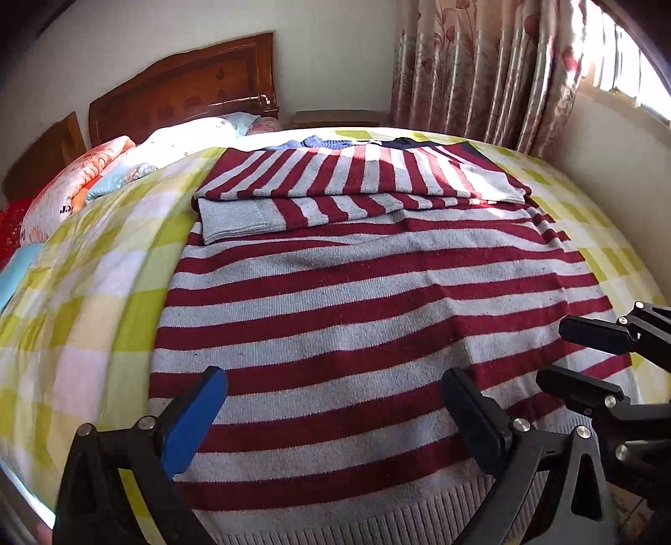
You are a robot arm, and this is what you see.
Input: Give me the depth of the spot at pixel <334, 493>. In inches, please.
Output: I'd estimate 3.6 inches.
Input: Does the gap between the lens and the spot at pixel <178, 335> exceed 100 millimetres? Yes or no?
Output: yes
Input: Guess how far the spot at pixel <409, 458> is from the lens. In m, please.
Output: Looks like 0.101 metres.
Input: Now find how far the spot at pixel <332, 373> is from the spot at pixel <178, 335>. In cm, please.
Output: They're about 9.9 centimetres apart.
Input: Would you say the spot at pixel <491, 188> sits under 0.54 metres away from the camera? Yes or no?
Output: yes
